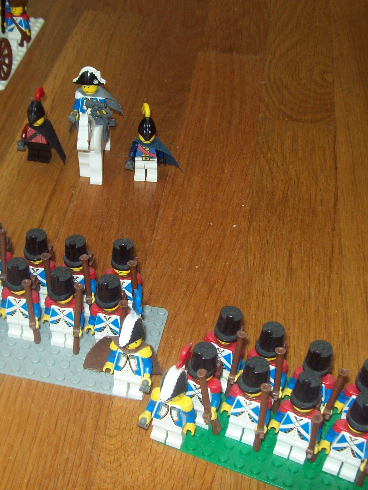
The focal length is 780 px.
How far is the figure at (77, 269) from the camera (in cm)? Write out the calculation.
Edge pixels: (74, 234), (87, 317)
Physical size ≈ 4.5 cm
Apparent size = √((87 − 74)² + (317 − 234)²) = 84 px
Depth = focal length × physical size ÷ apparent size = 780 × 4.5 ÷ 84 = 41.8 cm
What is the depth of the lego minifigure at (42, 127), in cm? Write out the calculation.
Edge pixels: (38, 87), (64, 163)
Physical size ≈ 5.4 cm
Apparent size = √((64 − 38)² + (163 − 87)²) = 80 px
Depth = focal length × physical size ÷ apparent size = 780 × 5.4 ÷ 80 = 52.6 cm
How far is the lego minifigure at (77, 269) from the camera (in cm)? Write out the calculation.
Edge pixels: (72, 234), (87, 319)
Physical size ≈ 4.6 cm
Apparent size = √((87 − 72)² + (319 − 234)²) = 86 px
Depth = focal length × physical size ÷ apparent size = 780 × 4.6 ÷ 86 = 41.7 cm
